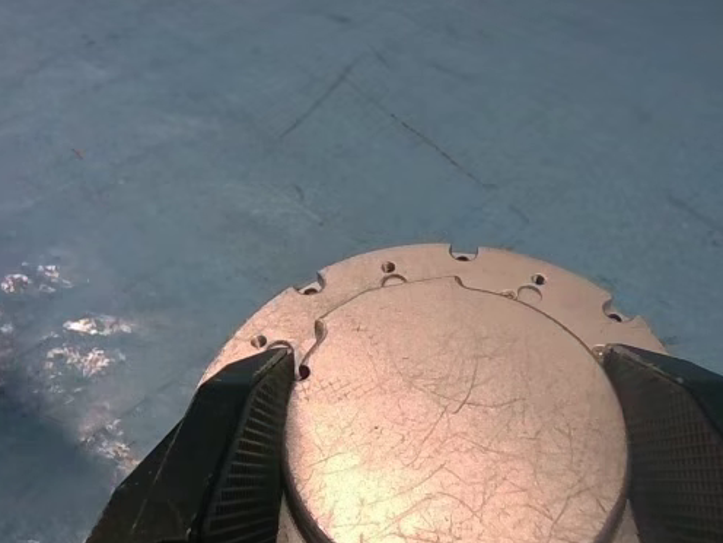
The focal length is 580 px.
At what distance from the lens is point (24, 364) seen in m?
0.150

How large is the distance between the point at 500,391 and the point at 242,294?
92 mm

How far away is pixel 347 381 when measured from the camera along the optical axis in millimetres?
98

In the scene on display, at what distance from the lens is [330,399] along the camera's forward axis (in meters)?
0.096

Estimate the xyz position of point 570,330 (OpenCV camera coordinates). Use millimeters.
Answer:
(41, 12, 110)

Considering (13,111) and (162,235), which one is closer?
(162,235)

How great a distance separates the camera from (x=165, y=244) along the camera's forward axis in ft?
0.589

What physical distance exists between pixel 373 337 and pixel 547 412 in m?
0.033

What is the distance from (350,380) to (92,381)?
0.082 metres

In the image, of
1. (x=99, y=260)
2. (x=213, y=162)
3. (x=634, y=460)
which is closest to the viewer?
(x=634, y=460)

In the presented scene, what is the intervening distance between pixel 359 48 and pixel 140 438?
0.194m

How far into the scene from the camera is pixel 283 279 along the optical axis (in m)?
0.168

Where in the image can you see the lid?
(448,461)

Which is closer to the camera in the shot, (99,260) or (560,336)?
(560,336)

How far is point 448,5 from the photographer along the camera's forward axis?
0.290 m

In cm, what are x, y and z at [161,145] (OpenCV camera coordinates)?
(-7.3, -4.6, 21.5)

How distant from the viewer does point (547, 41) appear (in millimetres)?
262

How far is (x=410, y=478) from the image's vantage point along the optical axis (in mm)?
85
